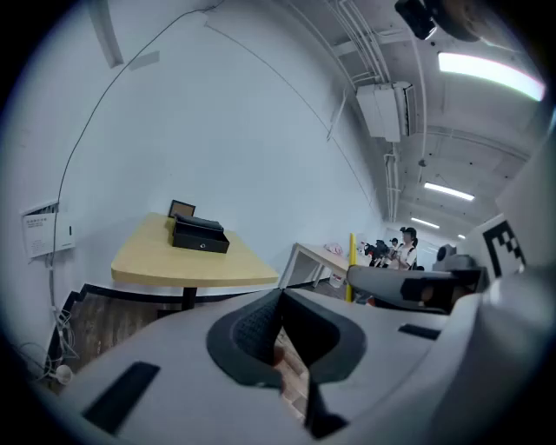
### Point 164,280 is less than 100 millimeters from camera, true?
no

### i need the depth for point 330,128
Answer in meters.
roughly 1.368 meters

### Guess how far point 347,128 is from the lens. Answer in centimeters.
roughly 159.2 centimeters

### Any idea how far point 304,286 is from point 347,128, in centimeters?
roughly 258.6 centimeters

